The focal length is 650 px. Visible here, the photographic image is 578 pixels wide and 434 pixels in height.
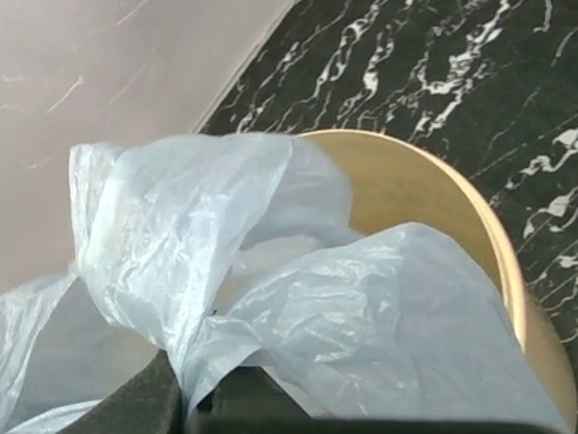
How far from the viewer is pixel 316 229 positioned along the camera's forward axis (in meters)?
0.14

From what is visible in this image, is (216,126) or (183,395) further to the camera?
(216,126)

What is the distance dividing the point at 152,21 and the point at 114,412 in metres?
0.75

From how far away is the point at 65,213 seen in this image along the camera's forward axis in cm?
83.1

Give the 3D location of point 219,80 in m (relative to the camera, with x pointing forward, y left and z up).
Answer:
(0.845, 0.090, 0.175)

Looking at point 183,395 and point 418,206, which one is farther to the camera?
point 418,206

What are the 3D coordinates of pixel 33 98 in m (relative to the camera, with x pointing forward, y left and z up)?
(0.729, 0.292, 0.135)

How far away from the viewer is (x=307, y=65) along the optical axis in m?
0.76

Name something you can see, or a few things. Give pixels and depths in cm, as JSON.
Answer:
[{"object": "bag", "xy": [264, 272], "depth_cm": 13.3}]

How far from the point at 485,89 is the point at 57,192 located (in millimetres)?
516

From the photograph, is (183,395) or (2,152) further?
(2,152)

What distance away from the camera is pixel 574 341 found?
50.1 centimetres

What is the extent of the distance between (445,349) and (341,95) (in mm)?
608

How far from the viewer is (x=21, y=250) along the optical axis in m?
0.82

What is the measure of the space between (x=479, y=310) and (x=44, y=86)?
694mm

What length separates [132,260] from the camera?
0.445ft

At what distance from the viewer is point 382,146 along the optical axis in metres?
0.37

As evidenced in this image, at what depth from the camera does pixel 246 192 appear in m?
0.14
